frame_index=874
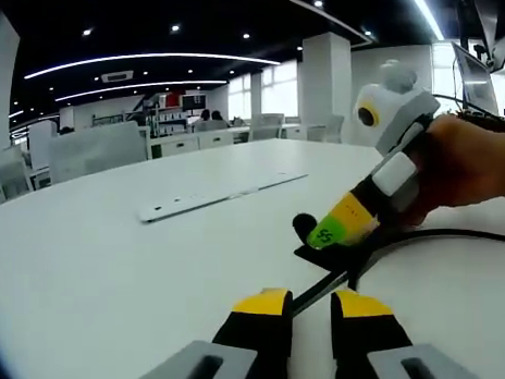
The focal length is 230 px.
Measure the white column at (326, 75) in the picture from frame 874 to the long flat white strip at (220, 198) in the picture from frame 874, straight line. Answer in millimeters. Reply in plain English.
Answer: The distance is about 4174 mm.
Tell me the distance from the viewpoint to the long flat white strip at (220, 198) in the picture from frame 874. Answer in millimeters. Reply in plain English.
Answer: Estimated at 316 mm.
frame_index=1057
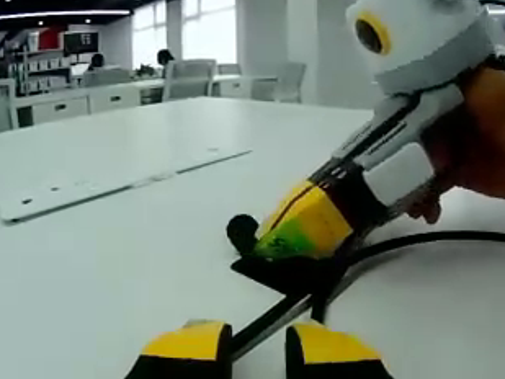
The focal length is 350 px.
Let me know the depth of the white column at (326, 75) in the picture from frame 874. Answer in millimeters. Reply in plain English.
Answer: The white column at (326, 75) in the picture from frame 874 sits about 3679 mm away.
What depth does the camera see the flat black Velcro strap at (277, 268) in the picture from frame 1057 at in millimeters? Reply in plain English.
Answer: Maybe 177 mm.
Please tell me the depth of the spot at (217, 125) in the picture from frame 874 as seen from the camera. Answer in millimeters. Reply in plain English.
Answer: I'd say 3898 mm.
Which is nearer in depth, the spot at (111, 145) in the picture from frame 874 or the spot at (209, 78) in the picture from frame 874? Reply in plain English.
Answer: The spot at (111, 145) in the picture from frame 874, it seems.
